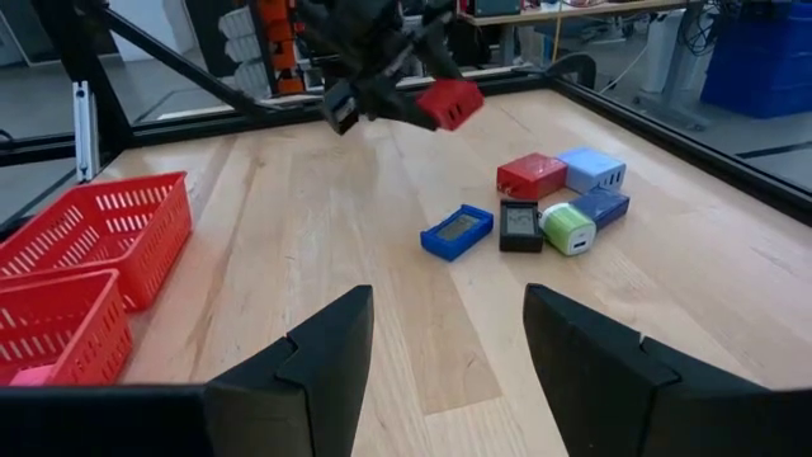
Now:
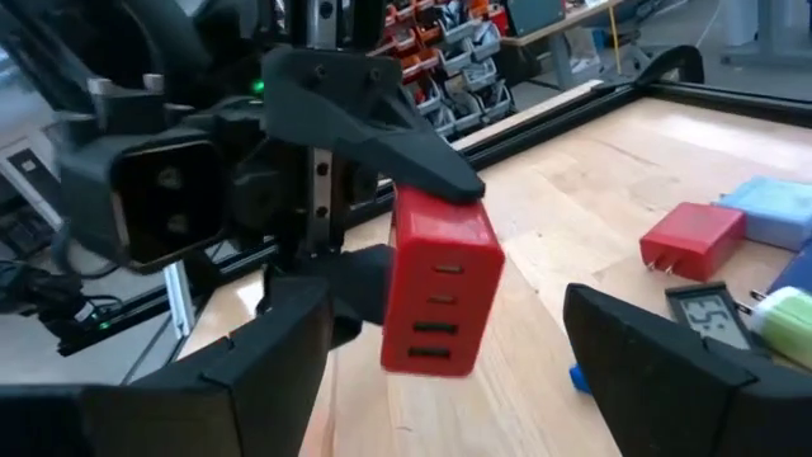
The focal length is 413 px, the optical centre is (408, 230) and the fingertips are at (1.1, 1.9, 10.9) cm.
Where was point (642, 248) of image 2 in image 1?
[497, 173]
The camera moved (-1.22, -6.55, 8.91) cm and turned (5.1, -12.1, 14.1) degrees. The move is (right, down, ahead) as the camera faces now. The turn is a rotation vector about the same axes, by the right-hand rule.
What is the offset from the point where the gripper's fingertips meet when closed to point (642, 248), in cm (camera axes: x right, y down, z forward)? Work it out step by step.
In image 1: (497, 173)
Lens distortion: small
Without the rotation = (497, 173) rotated by (-5.1, 12.1, -14.1) degrees = (578, 175)
Shift in y = 175 - 248 = -73 px
Pixels from centre = 175 - 230 = -55 px
Depth = (focal length · move down - pixels from centre · move ahead) / shift = (413 · (-6.55) - (-55) · 8.91) / (-73) = (-2705.15 - (-490.05)) / (-73) = -2215.1 / (-73) = 30.3 cm
Right of the camera ≈ 17.3 cm
Down from the camera ≈ 1.3 cm
From the fingertips = (right, down, depth) - fingertips = (17.3, 1.3, 30.3) - (1.1, 1.9, 10.9) = (16.2, -0.6, 19.4) cm
Between the fingers? no
